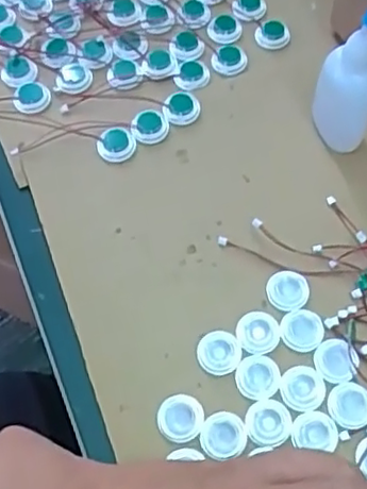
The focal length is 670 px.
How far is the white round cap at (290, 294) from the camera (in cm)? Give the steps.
Edges: (265, 291), (309, 291)
Real span ≈ 2.4 cm
Span in pixels = 309 − 265 = 44 px
Distance = focal length × real span / span in pixels = 670 × 2.4 / 44 = 36.5 cm
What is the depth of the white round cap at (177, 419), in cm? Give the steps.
Edges: (181, 393), (181, 444)
Real span ≈ 2.5 cm
Span in pixels = 444 − 393 = 51 px
Distance = focal length × real span / span in pixels = 670 × 2.5 / 51 = 32.8 cm
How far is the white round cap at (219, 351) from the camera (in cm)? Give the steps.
Edges: (196, 353), (242, 353)
Real span ≈ 2.4 cm
Span in pixels = 242 − 196 = 46 px
Distance = focal length × real span / span in pixels = 670 × 2.4 / 46 = 35.0 cm
